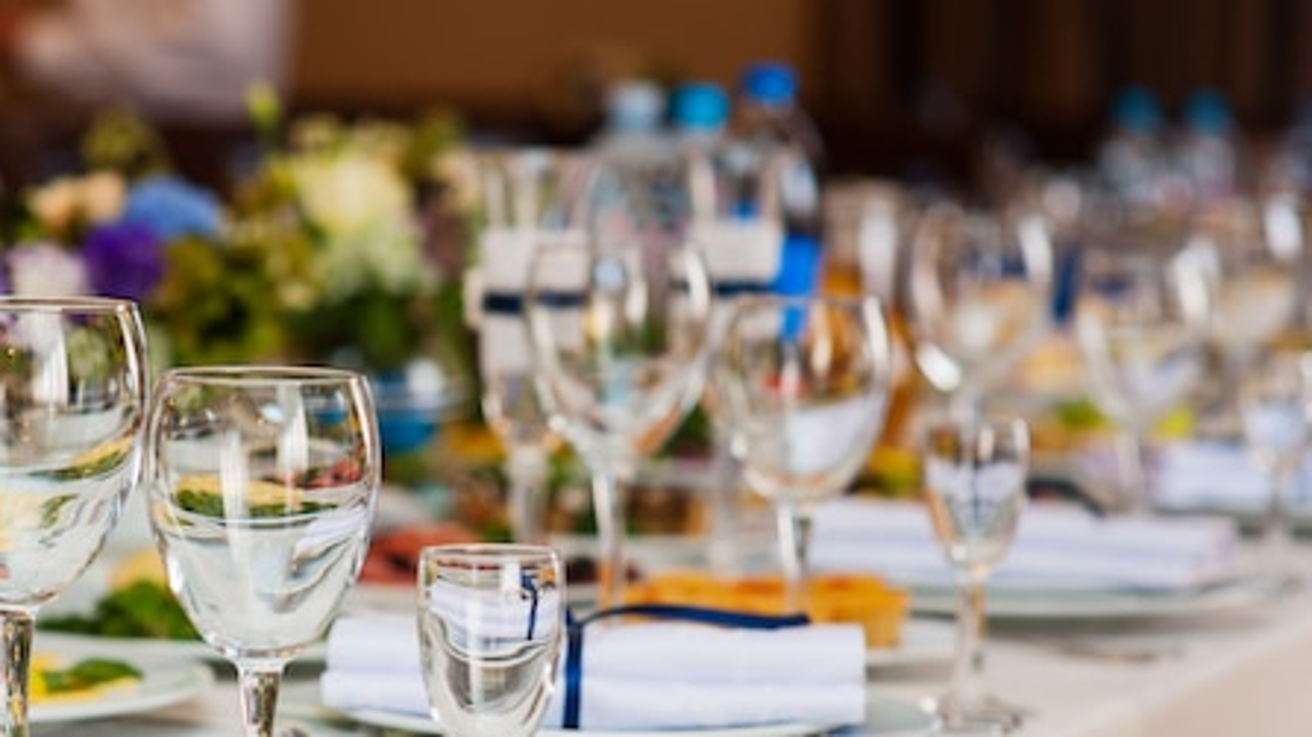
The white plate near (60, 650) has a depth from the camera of 6 feet.
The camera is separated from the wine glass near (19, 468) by 5 feet.
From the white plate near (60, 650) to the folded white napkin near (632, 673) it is 1 foot.
